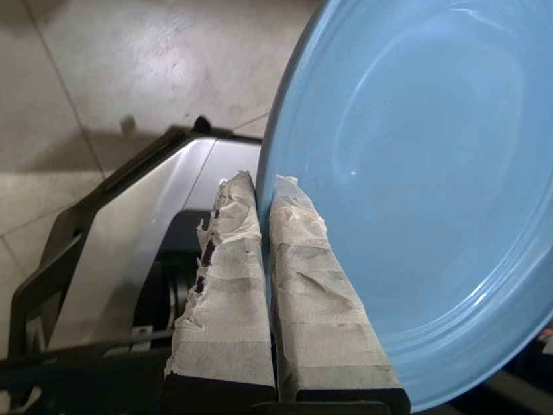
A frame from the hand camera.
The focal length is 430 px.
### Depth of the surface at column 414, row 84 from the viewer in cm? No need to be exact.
about 17 centimetres

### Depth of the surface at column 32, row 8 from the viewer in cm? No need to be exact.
about 57 centimetres

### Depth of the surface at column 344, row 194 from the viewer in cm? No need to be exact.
about 17 centimetres

